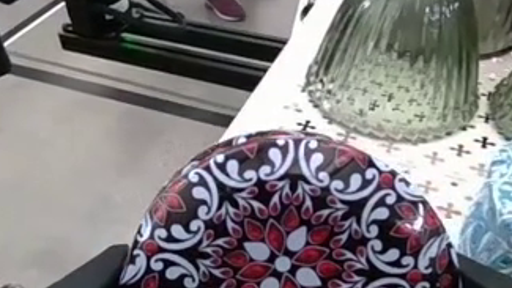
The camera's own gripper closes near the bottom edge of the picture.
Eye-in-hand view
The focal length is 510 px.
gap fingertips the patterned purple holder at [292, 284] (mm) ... 21
